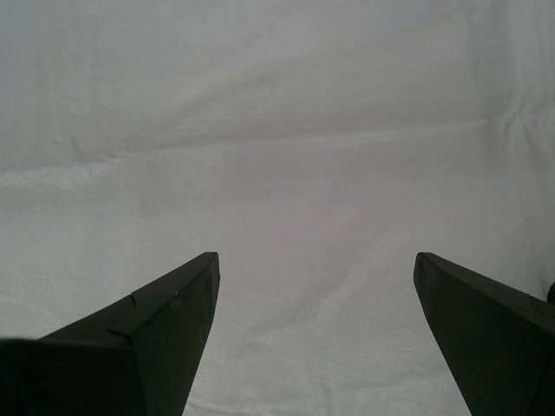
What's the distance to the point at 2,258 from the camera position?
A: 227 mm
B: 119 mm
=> A: 227 mm
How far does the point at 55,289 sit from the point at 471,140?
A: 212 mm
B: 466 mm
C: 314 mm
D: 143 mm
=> C: 314 mm
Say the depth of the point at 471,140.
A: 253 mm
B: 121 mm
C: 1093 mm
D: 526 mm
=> A: 253 mm
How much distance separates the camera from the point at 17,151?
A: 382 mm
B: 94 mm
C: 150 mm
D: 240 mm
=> D: 240 mm
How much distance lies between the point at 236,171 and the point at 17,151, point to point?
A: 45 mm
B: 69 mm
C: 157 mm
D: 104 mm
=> C: 157 mm
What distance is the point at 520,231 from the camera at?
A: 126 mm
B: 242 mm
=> B: 242 mm
